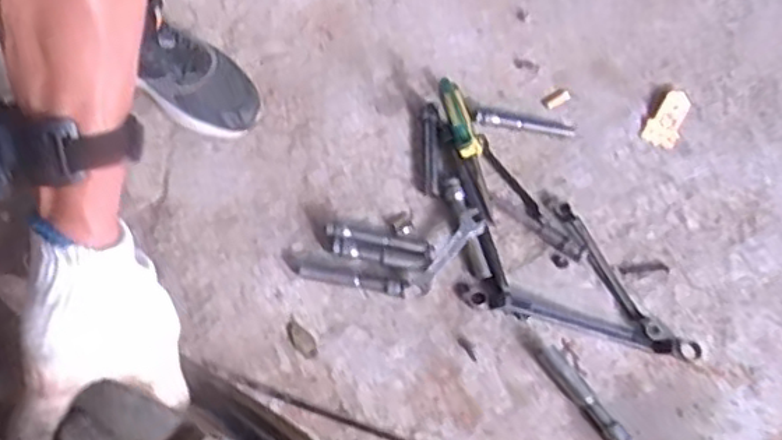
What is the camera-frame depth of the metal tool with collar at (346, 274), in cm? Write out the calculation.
Edge pixels: (283, 261), (408, 285)
Actual size across the line of sight ≈ 14.7 cm
Apparent size = √((408 - 283)² + (285 - 261)²) = 127 px
Focal length ≈ 800 px
Depth = focal length × actual size / apparent size = 800 × 14.7 / 127 = 92.6 cm
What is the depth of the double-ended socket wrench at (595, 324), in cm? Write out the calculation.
Edge pixels: (457, 286), (702, 351)
Actual size across the line of sight ≈ 28.5 cm
Apparent size = √((702 - 457)² + (351 - 286)²) = 253 px
Depth = focal length × actual size / apparent size = 800 × 28.5 / 253 = 90.1 cm
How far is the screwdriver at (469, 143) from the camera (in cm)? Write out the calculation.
Edge pixels: (449, 80), (489, 224)
Actual size across the line of sight ≈ 18.2 cm
Apparent size = √((489 - 449)² + (224 - 80)²) = 149 px
Depth = focal length × actual size / apparent size = 800 × 18.2 / 149 = 97.7 cm
